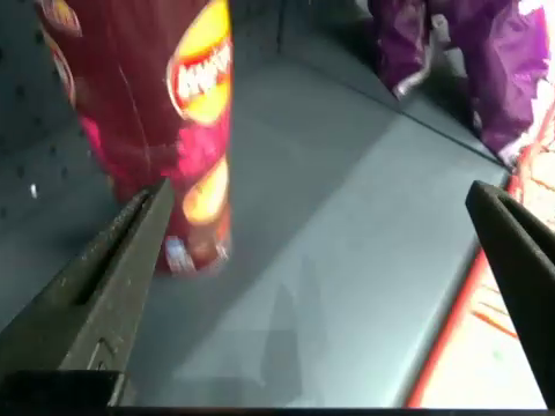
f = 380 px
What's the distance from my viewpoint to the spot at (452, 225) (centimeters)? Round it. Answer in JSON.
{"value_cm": 31}
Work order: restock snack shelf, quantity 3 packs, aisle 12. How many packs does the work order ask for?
The work order asks for 3 packs.
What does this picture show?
A gripper's two dark jaws are open over a grey surface, with a tall dark red snack package on the left and shiny purple packaging at the top right.
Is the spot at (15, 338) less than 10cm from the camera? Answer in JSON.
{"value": true}
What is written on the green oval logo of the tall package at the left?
The oval is yellow and red, not green; it seems to read "Walkers".
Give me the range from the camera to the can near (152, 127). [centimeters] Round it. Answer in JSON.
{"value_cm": 16}
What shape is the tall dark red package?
It is a tall, upright shape, roughly like a cylinder.
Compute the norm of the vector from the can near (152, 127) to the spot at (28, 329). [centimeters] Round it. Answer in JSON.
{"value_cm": 10}
